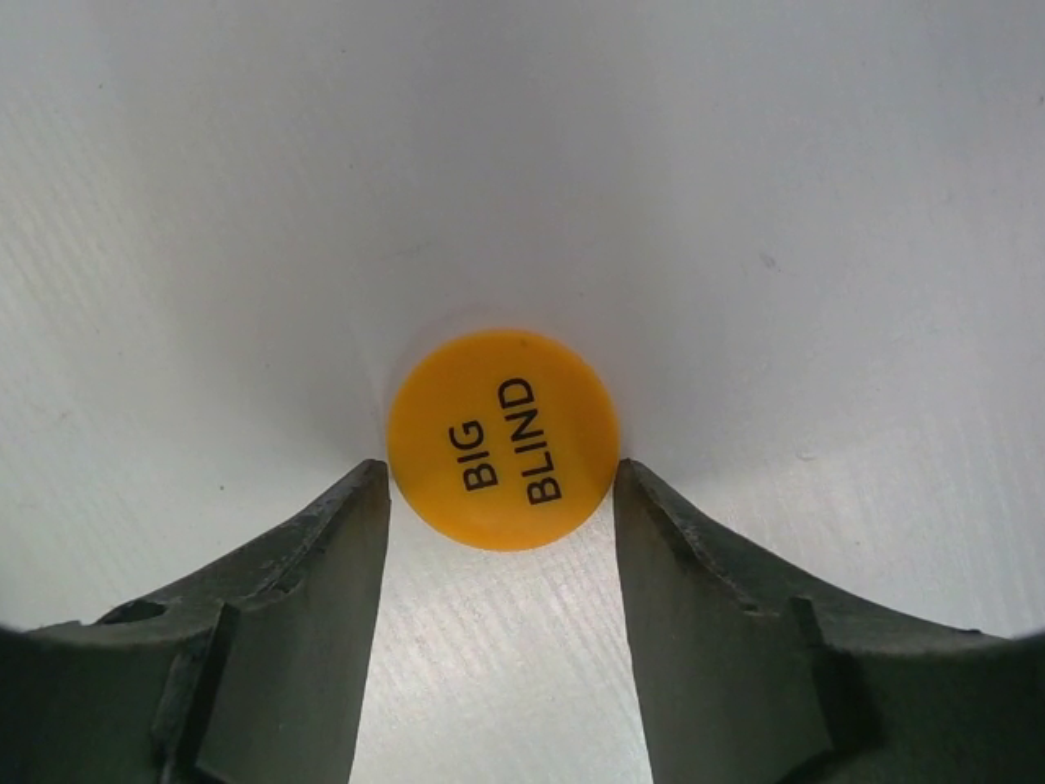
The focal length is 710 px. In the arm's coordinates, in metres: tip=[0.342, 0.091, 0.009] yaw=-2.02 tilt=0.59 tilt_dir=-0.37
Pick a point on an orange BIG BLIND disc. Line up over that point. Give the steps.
Orange BIG BLIND disc: at (503, 438)
Spot straight below the gripper: (501, 472)
Error right in the image ≈ 0.001 m
Error up in the image ≈ 0.011 m
Image right, in the arm's axes = (cos(yaw), sin(yaw)) = (cos(-2.02), sin(-2.02)) = (-0.434, -0.901)
Image up, in the arm's axes = (-sin(yaw), cos(yaw)) = (0.901, -0.434)
Move = error right × image right + error up × image up = 0.001 × (-0.434, -0.901) + 0.011 × (0.901, -0.434) = (0.009, -0.006) m
Goal = tip + move = (0.342, 0.091) + (0.009, -0.006) = (0.351, 0.085) m
Distance to move = √(0.009² + (-0.006)²) = 0.011 m
Lined up already (within 0.02 m)? 0.011 < 0.02, so yes
